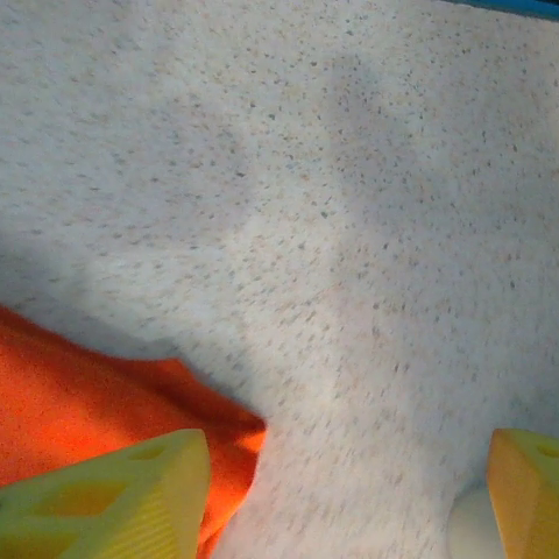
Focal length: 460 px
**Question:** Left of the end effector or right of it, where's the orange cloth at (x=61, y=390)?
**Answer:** left

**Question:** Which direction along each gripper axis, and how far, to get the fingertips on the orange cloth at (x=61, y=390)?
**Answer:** left 12.5 cm, down 5.7 cm, forward 8.8 cm

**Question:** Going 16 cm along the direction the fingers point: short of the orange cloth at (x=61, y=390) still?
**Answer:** no

